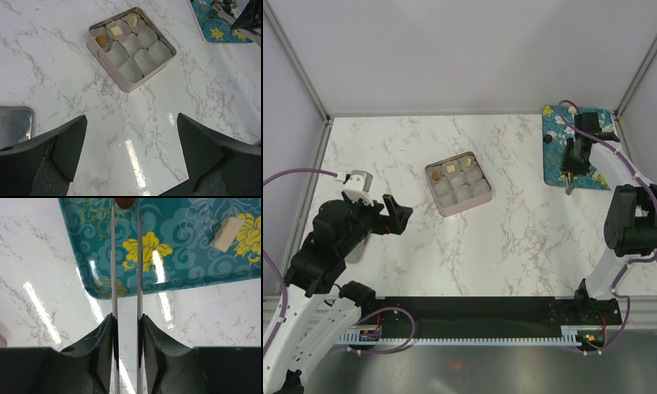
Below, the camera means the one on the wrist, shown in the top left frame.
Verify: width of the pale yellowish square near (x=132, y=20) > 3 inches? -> No.
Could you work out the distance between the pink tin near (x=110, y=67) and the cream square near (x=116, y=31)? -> 4.7 inches.
